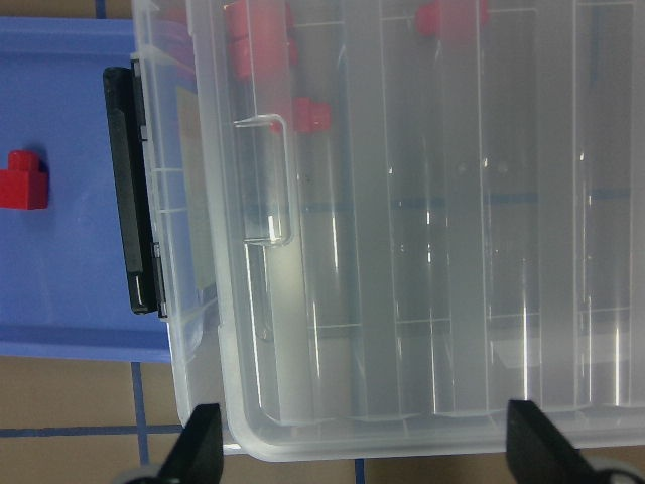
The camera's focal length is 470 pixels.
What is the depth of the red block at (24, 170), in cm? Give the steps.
Actual size ≈ 5.8 cm
Opposite edges: (24, 150), (24, 209)
Size in pixels = 209 - 150 = 59 px
Depth = focal length × actual size / size in pixels = 470 × 5.8 / 59 = 46.2 cm
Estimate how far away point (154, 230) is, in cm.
32.8
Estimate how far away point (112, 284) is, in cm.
49.4
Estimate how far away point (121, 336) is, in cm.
49.5
